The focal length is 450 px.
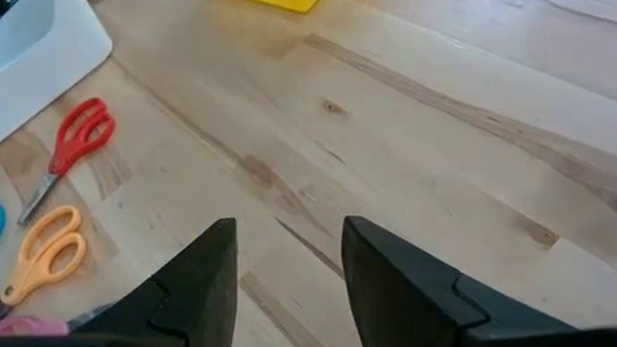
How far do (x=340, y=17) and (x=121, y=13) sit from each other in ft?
0.809

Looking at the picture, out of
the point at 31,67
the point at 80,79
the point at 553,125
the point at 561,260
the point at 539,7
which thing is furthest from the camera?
the point at 80,79

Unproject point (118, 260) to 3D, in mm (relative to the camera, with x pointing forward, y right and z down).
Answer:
(296, -129, 59)

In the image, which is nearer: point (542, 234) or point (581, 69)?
point (542, 234)

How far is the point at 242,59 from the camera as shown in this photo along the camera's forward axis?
1.217ft

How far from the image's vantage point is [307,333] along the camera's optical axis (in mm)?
243

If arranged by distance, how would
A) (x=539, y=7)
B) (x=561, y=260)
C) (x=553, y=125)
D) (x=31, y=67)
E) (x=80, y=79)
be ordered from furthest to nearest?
(x=80, y=79) > (x=31, y=67) > (x=539, y=7) > (x=553, y=125) > (x=561, y=260)

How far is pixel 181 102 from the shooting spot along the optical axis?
0.362 metres

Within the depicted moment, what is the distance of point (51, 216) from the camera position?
32.5cm

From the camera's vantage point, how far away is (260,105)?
33.8cm

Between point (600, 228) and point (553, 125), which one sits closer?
point (600, 228)

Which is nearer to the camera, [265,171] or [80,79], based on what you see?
[265,171]

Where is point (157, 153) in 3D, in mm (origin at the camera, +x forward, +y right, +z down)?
(339, -116, -16)

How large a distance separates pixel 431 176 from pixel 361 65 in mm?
105

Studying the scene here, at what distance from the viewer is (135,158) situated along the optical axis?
0.342 metres

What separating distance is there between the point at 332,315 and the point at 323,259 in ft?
0.105

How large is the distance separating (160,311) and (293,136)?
257mm

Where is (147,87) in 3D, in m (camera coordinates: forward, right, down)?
(0.384, -0.141, -0.075)

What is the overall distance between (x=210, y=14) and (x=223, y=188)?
0.638 feet

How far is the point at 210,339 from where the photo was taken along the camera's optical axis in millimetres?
72

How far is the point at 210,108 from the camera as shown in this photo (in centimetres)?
35.1

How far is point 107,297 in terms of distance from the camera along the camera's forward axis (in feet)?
0.928

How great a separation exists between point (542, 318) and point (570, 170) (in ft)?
0.715
